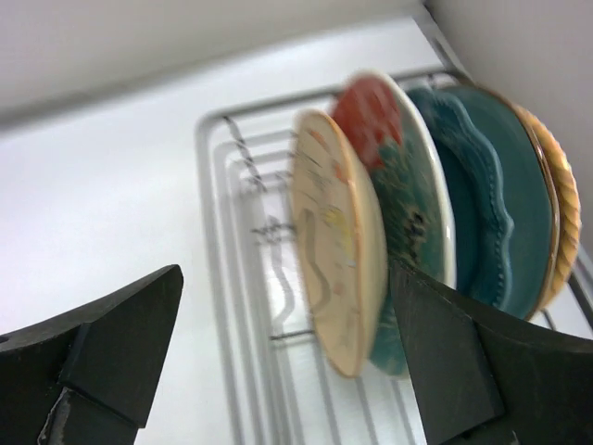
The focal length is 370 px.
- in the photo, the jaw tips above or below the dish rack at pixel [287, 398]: above
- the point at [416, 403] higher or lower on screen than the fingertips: lower
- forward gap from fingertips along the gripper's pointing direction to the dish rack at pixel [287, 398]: 0.5 inches
